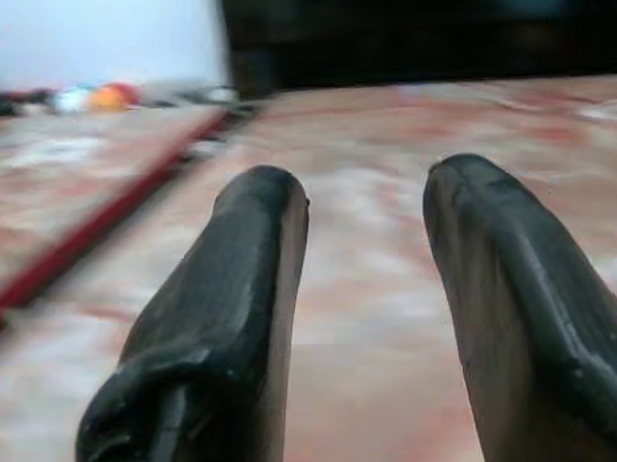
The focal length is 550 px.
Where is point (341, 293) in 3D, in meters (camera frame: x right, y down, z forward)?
(0.021, 0.040, 0.339)

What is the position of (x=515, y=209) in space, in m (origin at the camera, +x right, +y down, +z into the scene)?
(0.028, -0.003, 0.072)

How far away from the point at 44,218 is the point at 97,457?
0.549 metres

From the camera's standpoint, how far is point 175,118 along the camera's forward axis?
3.102 feet

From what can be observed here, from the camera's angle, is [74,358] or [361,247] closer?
[74,358]

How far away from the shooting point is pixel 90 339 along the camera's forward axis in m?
0.335

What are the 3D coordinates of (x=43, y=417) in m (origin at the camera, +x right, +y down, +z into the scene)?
(-0.132, 0.093, 0.277)

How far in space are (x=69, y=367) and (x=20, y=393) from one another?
2.6 centimetres

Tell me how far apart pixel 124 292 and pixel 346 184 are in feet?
0.784

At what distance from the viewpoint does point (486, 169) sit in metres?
0.087

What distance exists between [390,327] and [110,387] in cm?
24.3

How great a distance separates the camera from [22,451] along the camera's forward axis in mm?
256

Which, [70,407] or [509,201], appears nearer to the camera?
[509,201]

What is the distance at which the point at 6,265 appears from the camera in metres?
0.464

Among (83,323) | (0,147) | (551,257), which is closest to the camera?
(551,257)

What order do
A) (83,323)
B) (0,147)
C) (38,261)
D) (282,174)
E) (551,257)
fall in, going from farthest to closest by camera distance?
(0,147), (38,261), (83,323), (282,174), (551,257)

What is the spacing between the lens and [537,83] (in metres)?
0.889

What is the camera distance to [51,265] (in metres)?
0.452

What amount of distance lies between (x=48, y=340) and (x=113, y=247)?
131 mm

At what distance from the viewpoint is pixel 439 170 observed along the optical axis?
3.80 inches

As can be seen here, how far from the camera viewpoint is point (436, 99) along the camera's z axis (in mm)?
870

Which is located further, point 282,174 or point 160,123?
point 160,123

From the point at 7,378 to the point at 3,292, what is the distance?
0.132m
